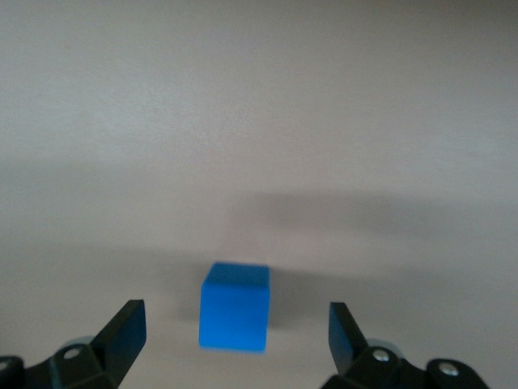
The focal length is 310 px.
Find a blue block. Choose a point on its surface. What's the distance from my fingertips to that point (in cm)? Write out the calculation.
Where the fingertips would meet: at (240, 309), depth ≈ 16.4 cm
Blue block: at (235, 307), depth ≈ 22.0 cm
Ahead = object depth − fingertip depth = 22.0 − 16.4 = 5.6 cm
Right of the fingertips ≈ -0.7 cm
Down from the fingertips ≈ 1.9 cm
Straight-line distance = √(ahead² + right² + down²) = √(5.6² + (-0.7)² + 1.9²) = 6.0 cm
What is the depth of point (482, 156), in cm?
25.0
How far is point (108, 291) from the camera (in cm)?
27.1
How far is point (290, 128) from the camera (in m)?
0.250
